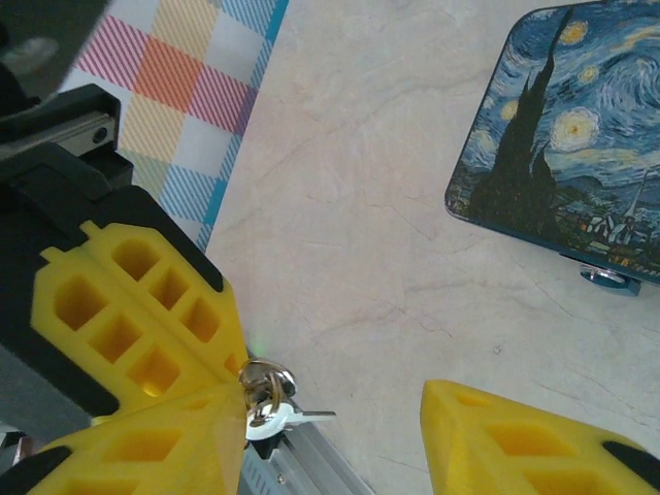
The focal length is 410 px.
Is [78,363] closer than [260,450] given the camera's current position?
Yes

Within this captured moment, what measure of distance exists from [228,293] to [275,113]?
52.4 centimetres

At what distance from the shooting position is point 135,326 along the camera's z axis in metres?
0.097

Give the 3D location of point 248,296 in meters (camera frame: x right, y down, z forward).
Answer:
(-0.106, 0.066, 0.558)

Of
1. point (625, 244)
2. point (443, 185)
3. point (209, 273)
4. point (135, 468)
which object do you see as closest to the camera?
point (135, 468)

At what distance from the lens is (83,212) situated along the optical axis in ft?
0.327

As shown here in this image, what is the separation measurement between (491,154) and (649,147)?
0.076 m

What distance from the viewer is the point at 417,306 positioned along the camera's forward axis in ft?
1.141

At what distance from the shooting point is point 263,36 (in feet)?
2.328

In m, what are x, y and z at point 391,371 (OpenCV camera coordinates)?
(0.058, 0.108, 0.356)

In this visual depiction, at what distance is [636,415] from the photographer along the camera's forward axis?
0.737ft

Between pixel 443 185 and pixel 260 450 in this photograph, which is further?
pixel 260 450

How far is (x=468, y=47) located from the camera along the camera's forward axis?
35.9 centimetres

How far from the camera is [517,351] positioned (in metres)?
0.279

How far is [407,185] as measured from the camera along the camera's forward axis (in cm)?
38.2

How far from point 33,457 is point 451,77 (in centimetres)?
39.1

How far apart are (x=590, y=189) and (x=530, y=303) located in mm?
107

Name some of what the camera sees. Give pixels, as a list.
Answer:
- padlock (611, 279)
- key ring (266, 396)
